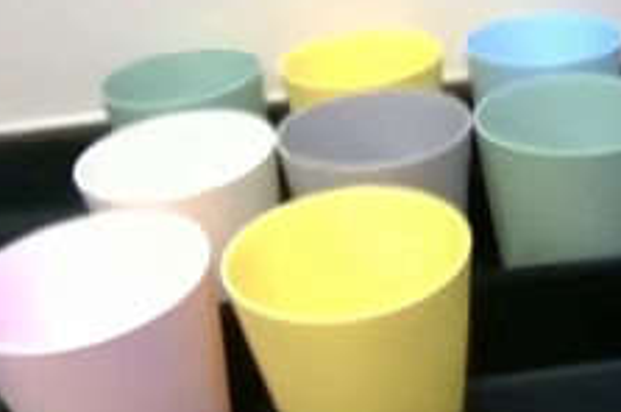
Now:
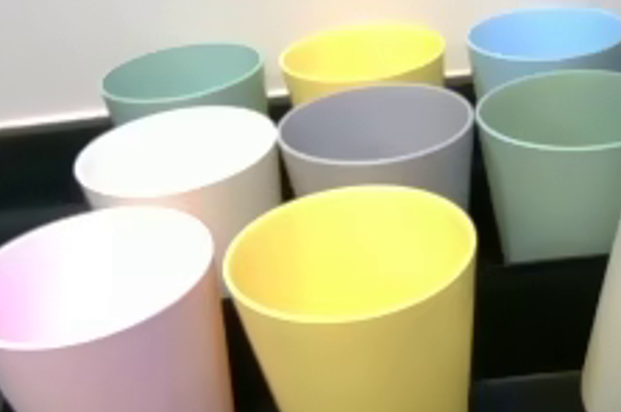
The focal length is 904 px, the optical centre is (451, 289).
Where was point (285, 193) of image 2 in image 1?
[283, 196]
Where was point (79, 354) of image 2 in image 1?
[79, 358]
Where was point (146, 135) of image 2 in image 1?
[145, 139]
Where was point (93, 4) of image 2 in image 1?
[92, 9]
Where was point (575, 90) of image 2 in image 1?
[572, 95]
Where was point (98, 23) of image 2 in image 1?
[97, 28]
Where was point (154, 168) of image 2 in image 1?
[153, 172]
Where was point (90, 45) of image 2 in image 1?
[89, 50]
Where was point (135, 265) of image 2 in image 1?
[134, 270]
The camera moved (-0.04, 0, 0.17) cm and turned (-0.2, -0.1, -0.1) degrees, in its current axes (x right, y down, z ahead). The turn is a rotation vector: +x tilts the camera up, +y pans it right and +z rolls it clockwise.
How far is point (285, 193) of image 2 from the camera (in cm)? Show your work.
Match in image 1: (283, 196)
Lens distortion: small
Without the rotation = (283, 196) rotated by (0.2, 0.1, 0.1) degrees = (285, 193)
Parallax in x = 285 − 285 = 0 px, too small to triangulate
Depth by eye ≈ 38.5 cm
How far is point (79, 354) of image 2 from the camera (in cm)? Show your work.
Match in image 1: (79, 358)
Lens distortion: small
Without the rotation = (79, 358) rotated by (0.2, 0.1, 0.1) degrees = (81, 354)
Parallax in x = 81 − 79 = 2 px, too small to triangulate
Depth by eye ≈ 25.3 cm
